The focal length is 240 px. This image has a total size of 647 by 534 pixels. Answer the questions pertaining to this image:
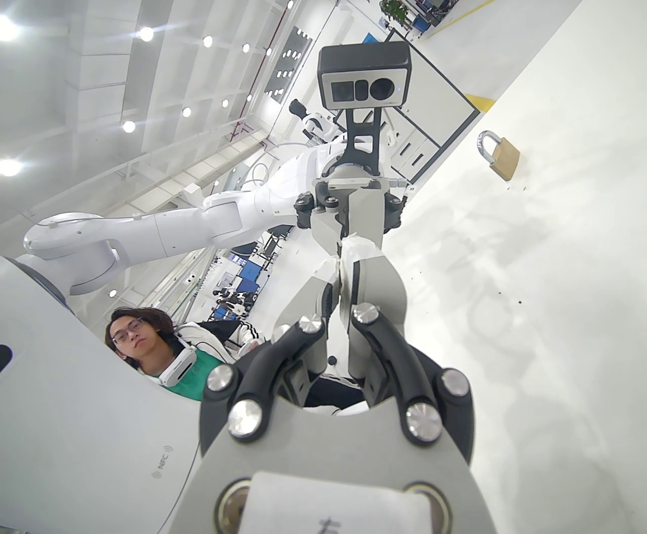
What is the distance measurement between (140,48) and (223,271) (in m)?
3.806

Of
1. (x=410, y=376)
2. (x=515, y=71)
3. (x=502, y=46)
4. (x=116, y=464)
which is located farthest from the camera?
(x=502, y=46)

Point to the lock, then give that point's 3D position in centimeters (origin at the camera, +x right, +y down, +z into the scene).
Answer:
(497, 153), at (21.7, -12.3, 29.6)

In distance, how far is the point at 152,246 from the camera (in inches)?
17.85

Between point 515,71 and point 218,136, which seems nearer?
point 515,71

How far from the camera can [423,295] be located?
1.096 ft

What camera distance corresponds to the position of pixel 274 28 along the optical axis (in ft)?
16.492

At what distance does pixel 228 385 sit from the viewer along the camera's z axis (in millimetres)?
69

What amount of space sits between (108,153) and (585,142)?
212.30 inches

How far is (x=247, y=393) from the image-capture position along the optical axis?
2.54 inches

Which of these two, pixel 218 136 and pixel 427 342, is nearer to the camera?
pixel 427 342

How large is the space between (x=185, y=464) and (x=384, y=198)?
434 mm

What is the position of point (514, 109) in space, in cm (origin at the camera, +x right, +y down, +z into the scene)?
(28.9, -21.7, 35.3)

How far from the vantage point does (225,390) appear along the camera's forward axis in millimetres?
68

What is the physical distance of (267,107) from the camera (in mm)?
5905

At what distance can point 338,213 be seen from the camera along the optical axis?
0.199 metres

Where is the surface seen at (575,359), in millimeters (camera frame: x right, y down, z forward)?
(175, 75, 155)

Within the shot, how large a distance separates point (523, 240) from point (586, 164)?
3.55 inches
